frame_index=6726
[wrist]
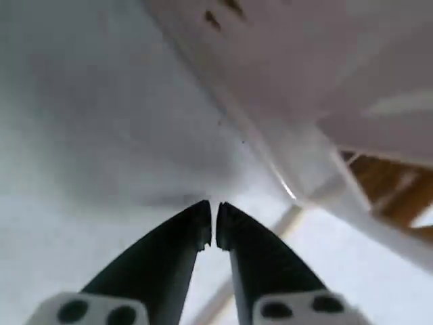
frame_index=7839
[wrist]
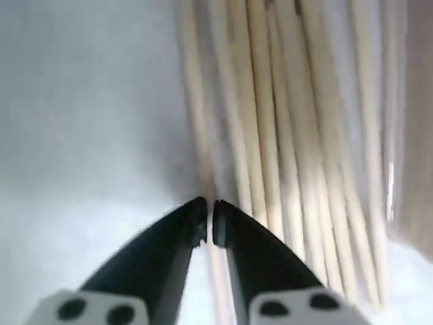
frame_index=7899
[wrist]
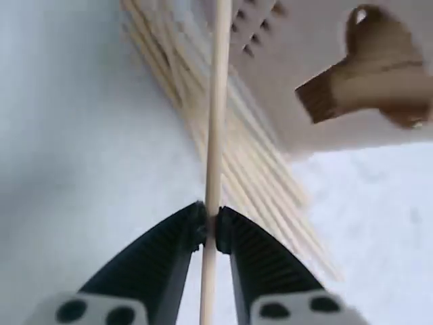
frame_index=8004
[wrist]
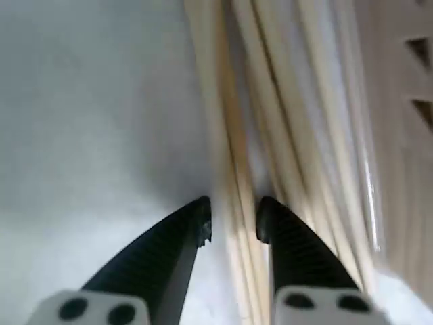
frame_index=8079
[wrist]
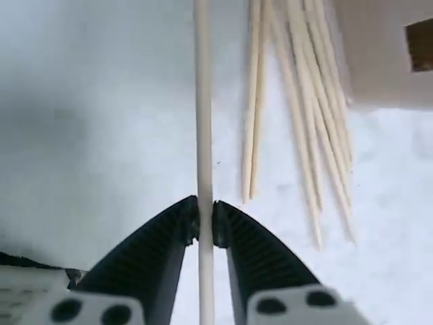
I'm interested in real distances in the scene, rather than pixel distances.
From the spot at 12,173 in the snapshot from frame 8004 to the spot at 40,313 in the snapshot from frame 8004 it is 0.071 m.
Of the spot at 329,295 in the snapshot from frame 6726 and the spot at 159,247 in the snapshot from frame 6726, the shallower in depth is the spot at 329,295 in the snapshot from frame 6726.
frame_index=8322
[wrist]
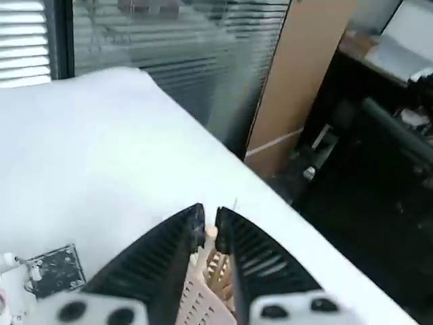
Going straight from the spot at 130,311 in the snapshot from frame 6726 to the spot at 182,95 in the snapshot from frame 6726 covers 0.086 m.
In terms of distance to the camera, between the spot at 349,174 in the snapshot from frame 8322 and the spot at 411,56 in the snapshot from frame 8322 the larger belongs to the spot at 411,56 in the snapshot from frame 8322.
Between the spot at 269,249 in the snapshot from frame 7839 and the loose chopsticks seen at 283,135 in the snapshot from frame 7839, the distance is 0.054 m.
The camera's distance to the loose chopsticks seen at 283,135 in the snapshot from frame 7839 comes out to 0.136 m.
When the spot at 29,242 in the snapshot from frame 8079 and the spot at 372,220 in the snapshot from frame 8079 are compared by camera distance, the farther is the spot at 372,220 in the snapshot from frame 8079.
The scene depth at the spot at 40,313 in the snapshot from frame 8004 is 0.072 m.
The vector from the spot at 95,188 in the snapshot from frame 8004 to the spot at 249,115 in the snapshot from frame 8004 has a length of 0.071 m.
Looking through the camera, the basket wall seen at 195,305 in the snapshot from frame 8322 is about 0.301 m away.
